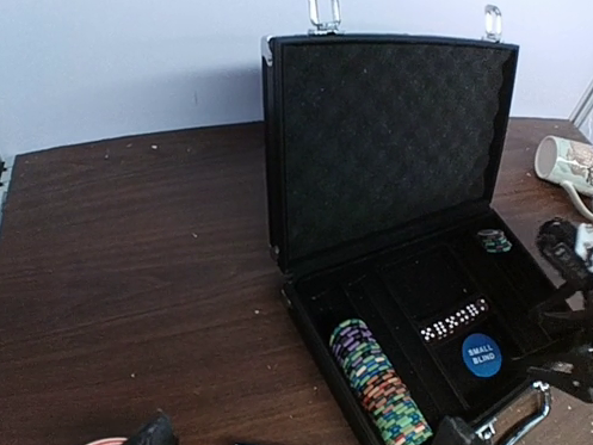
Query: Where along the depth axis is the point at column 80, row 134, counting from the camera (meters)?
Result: 0.486 meters
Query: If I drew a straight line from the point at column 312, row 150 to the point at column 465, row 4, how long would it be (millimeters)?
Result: 411 millimeters
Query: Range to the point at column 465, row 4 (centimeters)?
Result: 51.2 centimeters
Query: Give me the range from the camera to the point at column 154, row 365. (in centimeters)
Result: 32.2 centimeters
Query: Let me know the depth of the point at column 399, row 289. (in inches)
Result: 15.6 inches
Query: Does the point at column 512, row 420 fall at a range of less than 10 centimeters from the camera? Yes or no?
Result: No
